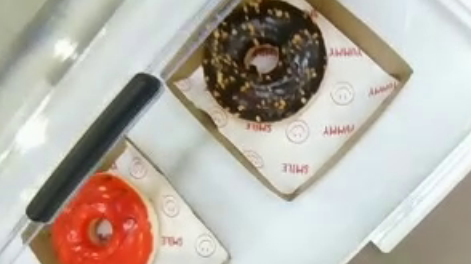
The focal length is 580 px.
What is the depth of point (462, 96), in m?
0.403
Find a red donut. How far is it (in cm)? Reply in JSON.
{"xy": [104, 232], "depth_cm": 46.3}
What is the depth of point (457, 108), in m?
0.404
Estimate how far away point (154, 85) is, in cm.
26.1
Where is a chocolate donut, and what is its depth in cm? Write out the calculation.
Location: (268, 29)
Opposite edges: (204, 60), (326, 60)
Size in the image = 326 - 204 = 122 px
Actual size ≈ 8.9 cm
Depth = focal length * actual size / size in the image = 580 * 8.9 / 122 = 42.3 cm
